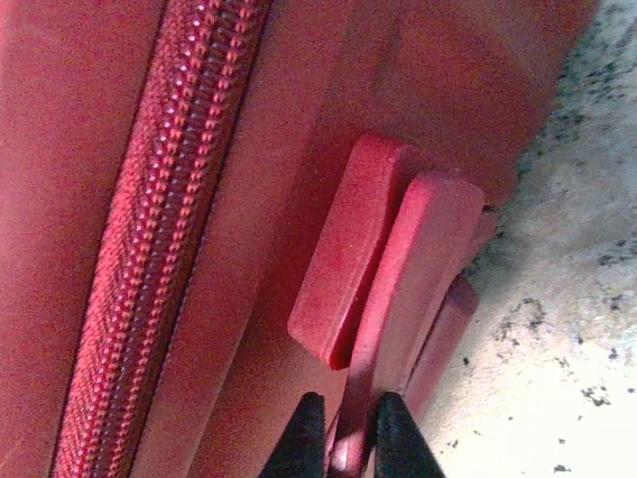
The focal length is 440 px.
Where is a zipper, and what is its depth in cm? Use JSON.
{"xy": [155, 281], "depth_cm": 6.9}
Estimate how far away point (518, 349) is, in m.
0.150
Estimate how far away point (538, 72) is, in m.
0.129
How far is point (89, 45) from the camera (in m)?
0.060
